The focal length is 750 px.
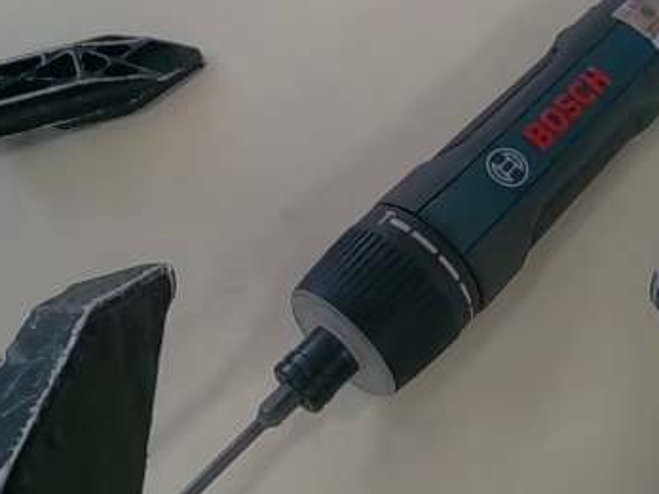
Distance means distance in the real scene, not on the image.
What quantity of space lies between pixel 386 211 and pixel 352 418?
4.8cm

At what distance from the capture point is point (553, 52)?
0.202 meters

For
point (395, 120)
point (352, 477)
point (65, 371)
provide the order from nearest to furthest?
point (65, 371) < point (352, 477) < point (395, 120)

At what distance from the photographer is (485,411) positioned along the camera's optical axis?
16.9 cm

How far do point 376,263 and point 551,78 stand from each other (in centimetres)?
7.3

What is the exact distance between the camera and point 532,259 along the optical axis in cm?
18.6

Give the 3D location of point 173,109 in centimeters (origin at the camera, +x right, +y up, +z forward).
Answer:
(-4.4, 3.9, 21.1)

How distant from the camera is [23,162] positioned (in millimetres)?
208

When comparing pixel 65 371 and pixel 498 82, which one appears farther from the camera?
pixel 498 82

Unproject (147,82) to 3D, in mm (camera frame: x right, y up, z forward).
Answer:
(-52, 48, 214)

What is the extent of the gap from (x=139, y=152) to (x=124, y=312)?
0.416 feet

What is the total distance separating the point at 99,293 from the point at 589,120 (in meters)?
0.144

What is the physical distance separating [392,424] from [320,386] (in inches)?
0.75

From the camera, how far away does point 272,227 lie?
193 millimetres

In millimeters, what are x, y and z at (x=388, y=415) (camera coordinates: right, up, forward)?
(14, -38, 170)

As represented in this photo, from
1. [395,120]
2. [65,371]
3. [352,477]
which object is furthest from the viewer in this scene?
[395,120]

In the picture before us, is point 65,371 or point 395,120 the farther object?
point 395,120

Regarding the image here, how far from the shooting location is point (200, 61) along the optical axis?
220 mm

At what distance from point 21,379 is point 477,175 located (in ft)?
0.422

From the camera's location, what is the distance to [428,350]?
0.167 meters

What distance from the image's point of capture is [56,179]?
0.673 ft

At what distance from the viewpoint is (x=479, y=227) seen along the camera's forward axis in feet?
0.563
